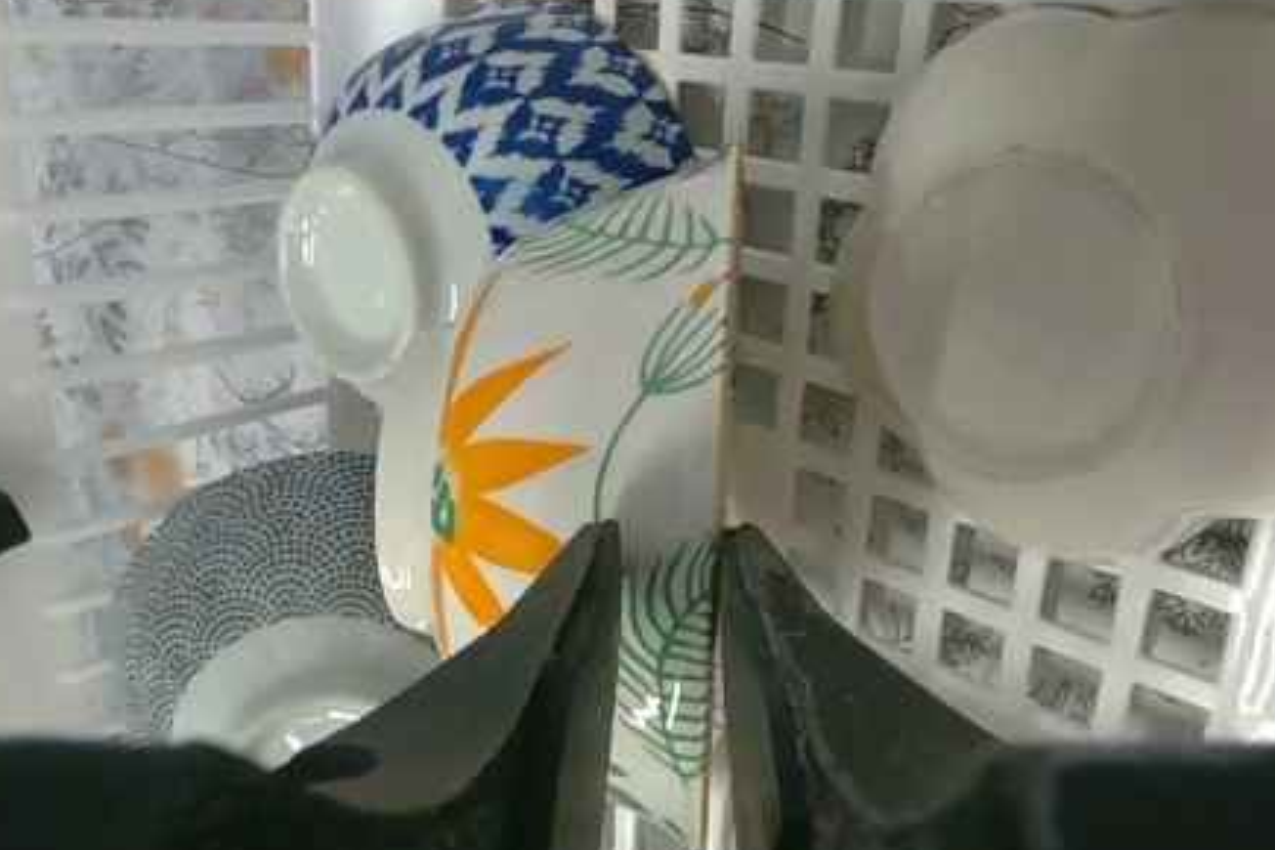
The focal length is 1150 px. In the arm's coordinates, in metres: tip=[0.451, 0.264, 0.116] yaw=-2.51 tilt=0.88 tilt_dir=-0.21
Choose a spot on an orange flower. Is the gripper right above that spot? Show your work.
Orange flower: pixel (473, 526)
Where the gripper would land: (670, 535)
Error right in the image ≈ -0.032 m
Error up in the image ≈ -0.004 m
Image right, in the arm's axes = (cos(yaw), sin(yaw)) = (cos(-2.51), sin(-2.51)) = (-0.807, -0.590)
Image up, in the arm's axes = (-sin(yaw), cos(yaw)) = (0.590, -0.807)
Move = error right * image right + error up * image up = -0.032 * (-0.807, -0.590) + (-0.004) * (0.590, -0.807) = (0.023, 0.022) m
Goal = tip + move = (0.451, 0.264) + (0.023, 0.022) = (0.474, 0.286) m
Distance to move = sqrt(0.023^2 + 0.022^2) = 0.032 m
Lined up (within 0.02 m)? 0.032 >= 0.02, so no
